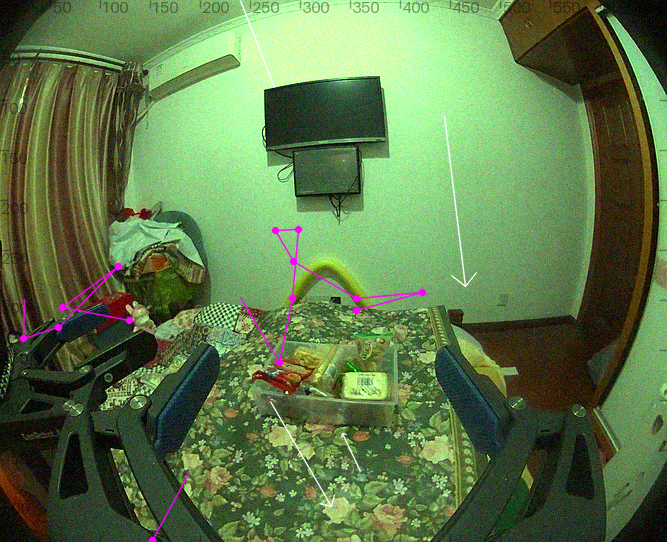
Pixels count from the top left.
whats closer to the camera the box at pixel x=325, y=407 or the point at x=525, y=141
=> the box at pixel x=325, y=407
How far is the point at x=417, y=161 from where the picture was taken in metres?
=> ~1.369m
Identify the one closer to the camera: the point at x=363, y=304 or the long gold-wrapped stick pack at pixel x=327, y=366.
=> the long gold-wrapped stick pack at pixel x=327, y=366
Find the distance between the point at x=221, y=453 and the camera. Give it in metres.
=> ~0.346m
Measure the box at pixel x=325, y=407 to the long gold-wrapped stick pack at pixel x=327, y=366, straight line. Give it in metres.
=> ~0.073m
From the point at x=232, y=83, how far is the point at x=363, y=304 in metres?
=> ~1.831m
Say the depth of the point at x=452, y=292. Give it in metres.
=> ~1.593m
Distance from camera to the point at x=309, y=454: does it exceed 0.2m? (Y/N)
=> Y
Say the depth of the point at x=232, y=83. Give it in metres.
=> ~1.364m
